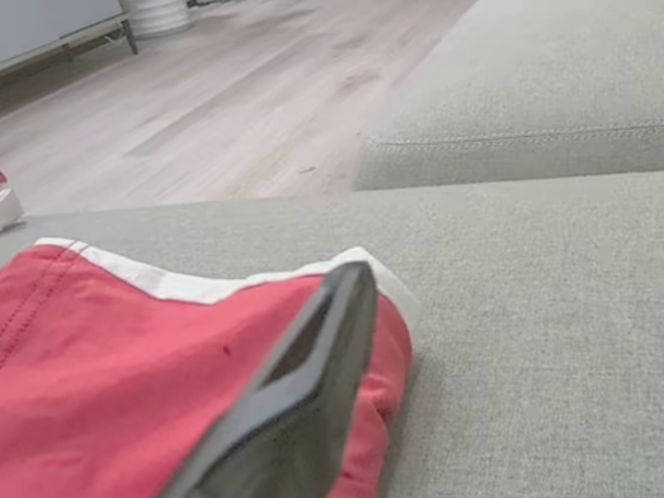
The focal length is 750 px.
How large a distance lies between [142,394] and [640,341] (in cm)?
17.5

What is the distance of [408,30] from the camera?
273.2 cm

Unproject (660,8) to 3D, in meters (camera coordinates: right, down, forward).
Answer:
(0.372, -0.279, 0.792)

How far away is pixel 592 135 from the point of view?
61.1 centimetres

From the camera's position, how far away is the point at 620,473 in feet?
0.72

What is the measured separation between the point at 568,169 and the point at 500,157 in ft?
0.20

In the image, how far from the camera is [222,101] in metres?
2.32

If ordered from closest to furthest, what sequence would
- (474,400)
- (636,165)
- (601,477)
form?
1. (601,477)
2. (474,400)
3. (636,165)

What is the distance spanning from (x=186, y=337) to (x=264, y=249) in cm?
16.2

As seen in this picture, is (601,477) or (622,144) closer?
(601,477)

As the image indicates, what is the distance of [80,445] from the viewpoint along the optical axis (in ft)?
0.85

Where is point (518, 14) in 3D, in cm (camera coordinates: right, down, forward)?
(23.3, -29.9, 91.4)

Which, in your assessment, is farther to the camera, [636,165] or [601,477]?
[636,165]

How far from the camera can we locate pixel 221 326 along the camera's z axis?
27.0 centimetres

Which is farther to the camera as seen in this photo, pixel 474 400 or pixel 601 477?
pixel 474 400

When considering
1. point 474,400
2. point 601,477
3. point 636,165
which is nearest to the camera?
point 601,477

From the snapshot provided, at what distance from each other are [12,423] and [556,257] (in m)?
0.22

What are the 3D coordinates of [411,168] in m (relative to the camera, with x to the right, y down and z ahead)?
(0.072, -0.074, 0.682)

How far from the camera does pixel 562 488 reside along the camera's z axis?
0.22 meters

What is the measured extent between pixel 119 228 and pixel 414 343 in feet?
0.95

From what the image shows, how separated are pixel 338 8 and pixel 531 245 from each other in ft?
10.75

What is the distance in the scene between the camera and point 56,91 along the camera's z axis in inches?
116.87

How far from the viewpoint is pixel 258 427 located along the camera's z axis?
3.33 inches
